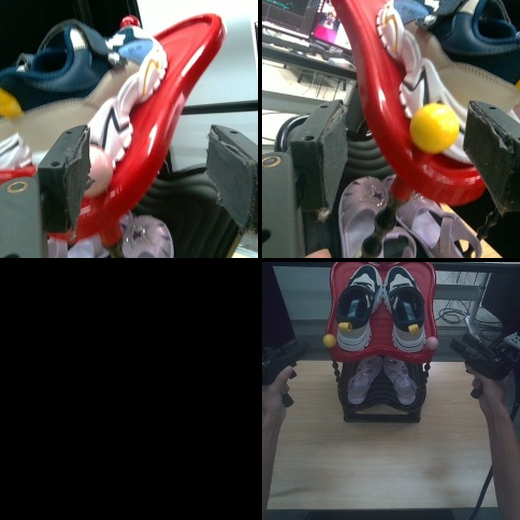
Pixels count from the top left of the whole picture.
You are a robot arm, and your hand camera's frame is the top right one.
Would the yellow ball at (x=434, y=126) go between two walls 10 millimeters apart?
No
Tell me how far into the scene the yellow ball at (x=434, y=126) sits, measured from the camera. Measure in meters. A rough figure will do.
Roughly 0.15 meters.
